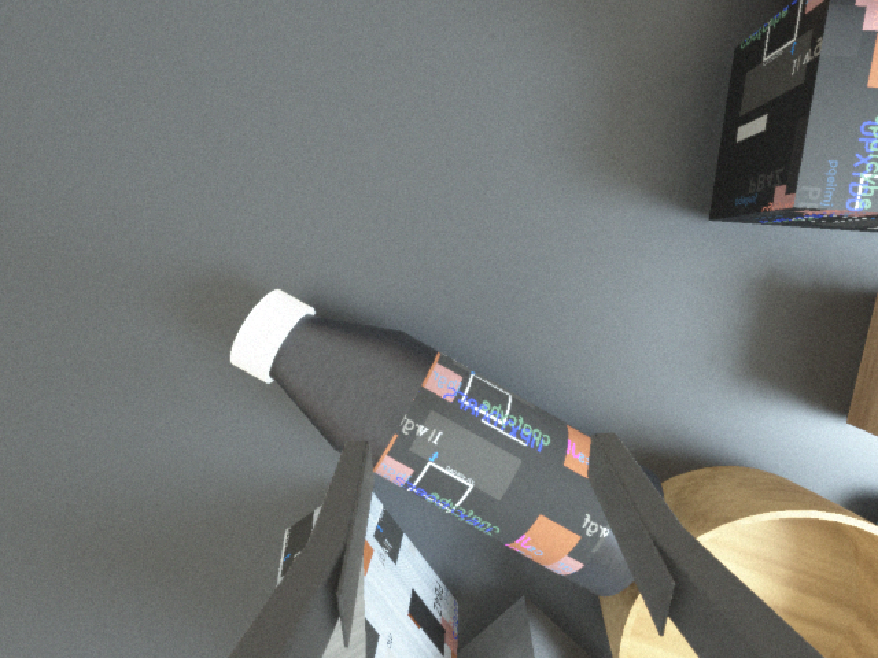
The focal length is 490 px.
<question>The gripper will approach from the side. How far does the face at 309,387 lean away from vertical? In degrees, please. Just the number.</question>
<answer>67</answer>
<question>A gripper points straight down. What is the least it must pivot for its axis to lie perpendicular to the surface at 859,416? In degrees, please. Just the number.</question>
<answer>90</answer>
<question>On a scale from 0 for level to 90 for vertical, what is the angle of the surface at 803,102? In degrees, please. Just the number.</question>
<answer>90</answer>
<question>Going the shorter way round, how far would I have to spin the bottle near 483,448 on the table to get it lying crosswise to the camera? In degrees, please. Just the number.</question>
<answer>29</answer>
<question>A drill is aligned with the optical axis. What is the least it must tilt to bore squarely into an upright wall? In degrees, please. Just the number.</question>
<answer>81</answer>
